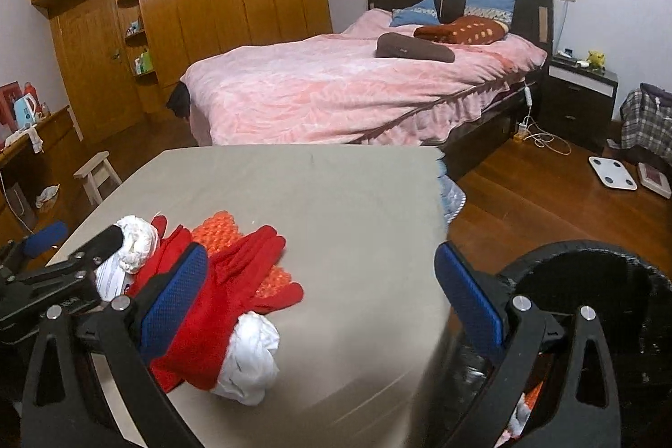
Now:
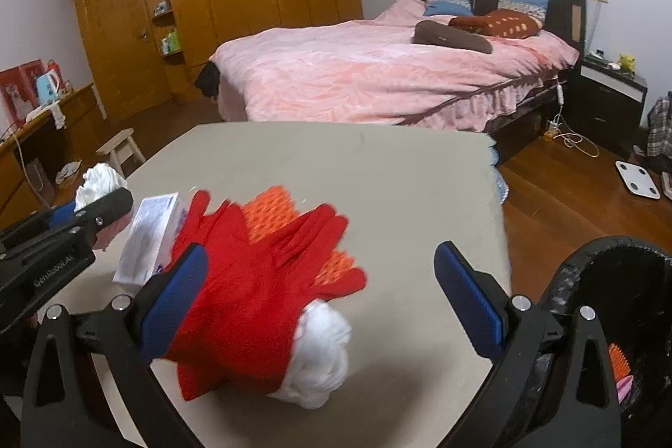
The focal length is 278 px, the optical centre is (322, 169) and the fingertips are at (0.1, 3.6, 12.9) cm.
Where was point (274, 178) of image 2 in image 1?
[224, 202]
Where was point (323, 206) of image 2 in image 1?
[264, 228]
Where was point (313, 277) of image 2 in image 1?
[253, 292]
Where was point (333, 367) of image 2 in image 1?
[263, 368]
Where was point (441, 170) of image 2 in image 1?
[384, 187]
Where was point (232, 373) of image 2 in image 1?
[181, 372]
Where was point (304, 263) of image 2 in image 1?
[243, 280]
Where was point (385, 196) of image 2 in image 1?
[326, 216]
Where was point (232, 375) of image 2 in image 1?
[183, 375]
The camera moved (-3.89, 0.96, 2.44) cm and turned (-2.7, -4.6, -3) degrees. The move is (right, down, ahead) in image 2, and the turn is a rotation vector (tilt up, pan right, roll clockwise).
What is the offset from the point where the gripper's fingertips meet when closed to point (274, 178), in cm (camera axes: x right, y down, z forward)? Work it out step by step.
Same point in image 1: (224, 202)
Lens distortion: too large to triangulate
Depth ≈ 35.0 cm
Right of the camera = (x - centre x) × depth / focal length = (274 - 322) × 35.0 / 278 = -6.0 cm
Down from the camera = (y - centre y) × depth / focal length = (178 - 169) × 35.0 / 278 = 1.1 cm
Offset = (right, down, depth) - fingertips = (-6.0, 1.1, 35.0) - (0.1, 3.6, 12.9) = (-6.1, -2.5, 22.1) cm
Between the fingers? no
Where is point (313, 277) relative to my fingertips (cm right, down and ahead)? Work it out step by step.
Same point in image 1: (253, 292)
Lens distortion: too large to triangulate
Depth ≈ 19.7 cm
Right of the camera ≈ -0.6 cm
Down from the camera ≈ 8.1 cm
Offset = (right, down, depth) - fingertips = (-0.6, 8.1, 19.7) - (0.1, 3.6, 12.9) = (-0.7, 4.5, 6.8) cm
Between the fingers? no
